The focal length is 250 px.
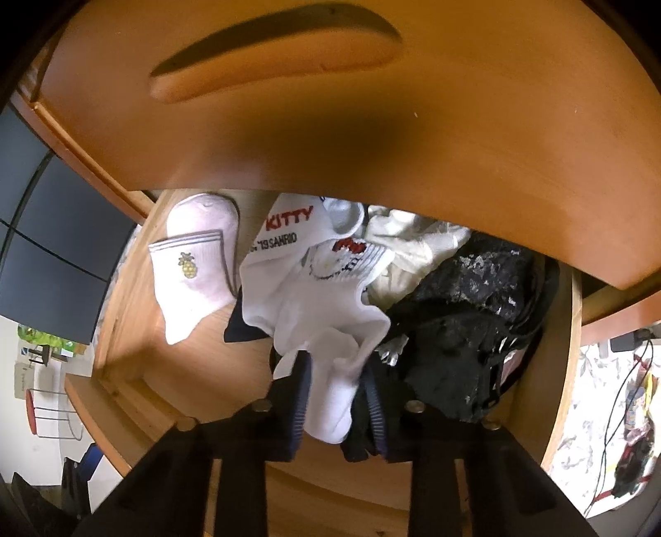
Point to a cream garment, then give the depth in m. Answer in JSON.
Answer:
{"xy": [413, 248], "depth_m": 0.149}

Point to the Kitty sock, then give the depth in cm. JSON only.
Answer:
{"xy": [314, 298], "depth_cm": 15.9}

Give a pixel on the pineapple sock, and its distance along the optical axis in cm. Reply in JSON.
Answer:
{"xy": [194, 281], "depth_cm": 20.8}

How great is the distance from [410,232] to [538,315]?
10.6 cm

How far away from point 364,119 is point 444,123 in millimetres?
27

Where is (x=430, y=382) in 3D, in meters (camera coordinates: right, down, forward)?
(0.054, 0.052, 0.131)

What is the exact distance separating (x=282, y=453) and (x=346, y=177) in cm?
10.8

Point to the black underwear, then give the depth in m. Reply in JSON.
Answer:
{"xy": [467, 331], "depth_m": 0.130}

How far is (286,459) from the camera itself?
0.064 meters

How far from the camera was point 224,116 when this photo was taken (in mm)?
82

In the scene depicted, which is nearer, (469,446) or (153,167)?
(469,446)

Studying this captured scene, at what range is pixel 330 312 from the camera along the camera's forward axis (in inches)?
5.84

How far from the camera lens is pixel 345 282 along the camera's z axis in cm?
14.9

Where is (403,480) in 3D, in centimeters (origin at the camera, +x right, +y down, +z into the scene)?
(5.4, 14.9, 15.3)

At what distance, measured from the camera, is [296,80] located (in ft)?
0.202

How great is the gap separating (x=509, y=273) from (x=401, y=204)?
0.085 m

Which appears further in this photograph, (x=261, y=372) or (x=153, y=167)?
(x=261, y=372)

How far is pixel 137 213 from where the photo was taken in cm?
19.3

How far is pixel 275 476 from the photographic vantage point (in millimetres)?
159

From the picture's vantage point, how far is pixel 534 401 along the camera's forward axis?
0.114 meters

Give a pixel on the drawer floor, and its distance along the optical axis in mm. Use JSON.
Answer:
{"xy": [198, 372], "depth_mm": 202}
